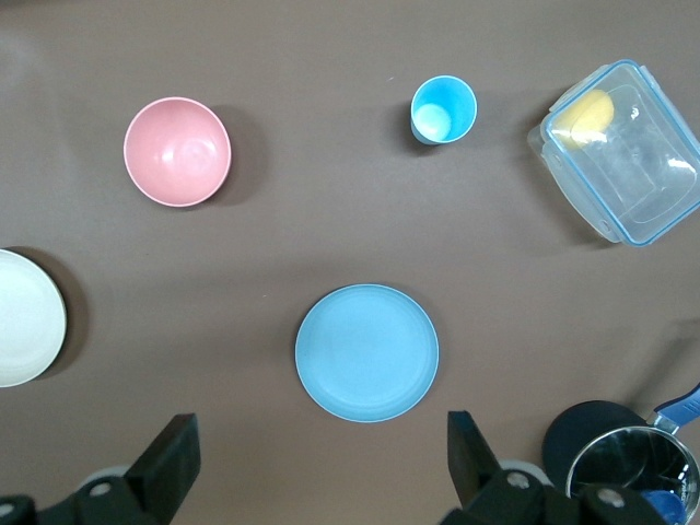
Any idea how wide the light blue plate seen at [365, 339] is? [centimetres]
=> About 20.3 centimetres, judging by the image.
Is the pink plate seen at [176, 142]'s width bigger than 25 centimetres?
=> nope
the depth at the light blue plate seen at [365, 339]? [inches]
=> I'd estimate 24.0 inches.
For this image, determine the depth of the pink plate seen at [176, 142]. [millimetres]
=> The depth is 564 millimetres.
